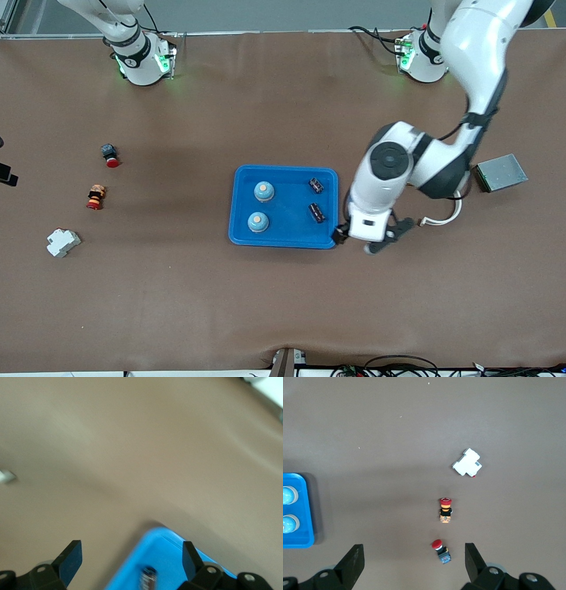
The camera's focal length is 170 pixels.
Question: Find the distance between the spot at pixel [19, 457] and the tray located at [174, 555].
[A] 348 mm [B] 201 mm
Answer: A

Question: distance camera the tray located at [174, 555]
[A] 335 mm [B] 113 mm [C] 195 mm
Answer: A

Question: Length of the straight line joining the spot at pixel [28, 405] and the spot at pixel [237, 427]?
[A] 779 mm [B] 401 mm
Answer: B

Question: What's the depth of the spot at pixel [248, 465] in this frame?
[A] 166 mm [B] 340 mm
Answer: B

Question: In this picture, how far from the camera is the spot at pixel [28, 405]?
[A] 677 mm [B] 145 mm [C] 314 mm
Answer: C

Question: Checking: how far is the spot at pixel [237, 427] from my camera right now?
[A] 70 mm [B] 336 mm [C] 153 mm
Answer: B

